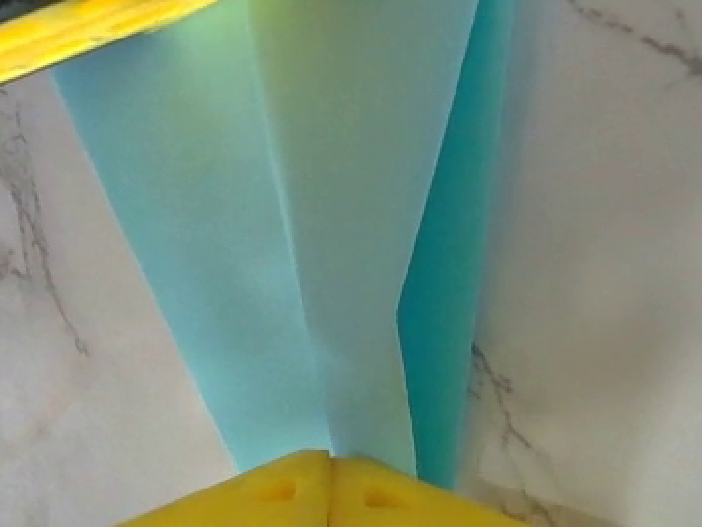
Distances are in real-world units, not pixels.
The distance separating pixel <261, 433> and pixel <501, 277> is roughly 0.044 metres.
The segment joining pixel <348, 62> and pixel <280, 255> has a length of 0.027 metres.
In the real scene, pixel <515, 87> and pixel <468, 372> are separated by 0.031 metres, point to point.
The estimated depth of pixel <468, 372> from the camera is 0.088 metres.
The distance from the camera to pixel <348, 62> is 0.089 metres.
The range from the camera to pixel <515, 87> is 0.080 metres.
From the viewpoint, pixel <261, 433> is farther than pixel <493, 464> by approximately 0.021 metres.
